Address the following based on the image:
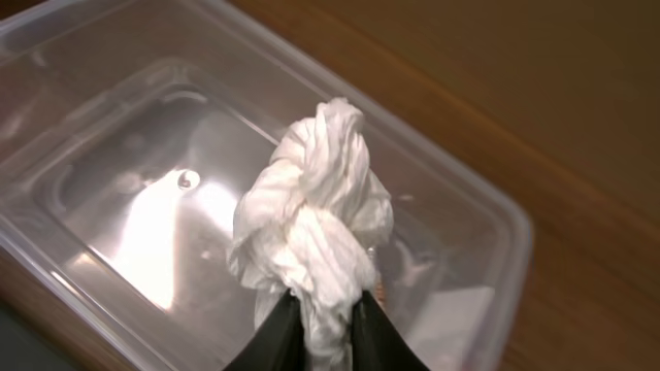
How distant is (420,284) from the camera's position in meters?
0.279

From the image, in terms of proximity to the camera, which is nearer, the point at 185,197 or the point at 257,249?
the point at 257,249

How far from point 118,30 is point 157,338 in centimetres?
26.2

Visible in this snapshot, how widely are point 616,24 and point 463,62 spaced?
14.5cm

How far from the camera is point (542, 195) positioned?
0.353m

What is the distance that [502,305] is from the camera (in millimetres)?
177

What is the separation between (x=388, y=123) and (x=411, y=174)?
42mm

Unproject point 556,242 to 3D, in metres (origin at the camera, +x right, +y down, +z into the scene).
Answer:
(0.224, 0.056, 0.330)

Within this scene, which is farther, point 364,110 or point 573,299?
point 573,299

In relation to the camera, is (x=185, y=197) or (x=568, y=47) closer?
(x=185, y=197)

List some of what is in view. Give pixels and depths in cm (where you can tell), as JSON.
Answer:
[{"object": "white crumpled tissue", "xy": [314, 232], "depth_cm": 9.0}, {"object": "clear tub", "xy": [485, 223]}]

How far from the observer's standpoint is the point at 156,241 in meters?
0.253

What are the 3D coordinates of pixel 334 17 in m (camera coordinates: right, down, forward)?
(0.005, -0.209, 0.411)

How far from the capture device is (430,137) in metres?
0.358

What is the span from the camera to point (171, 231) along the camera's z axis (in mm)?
259

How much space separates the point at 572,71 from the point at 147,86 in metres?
0.443

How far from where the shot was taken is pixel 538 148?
1.240ft

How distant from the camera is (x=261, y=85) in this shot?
0.911 feet
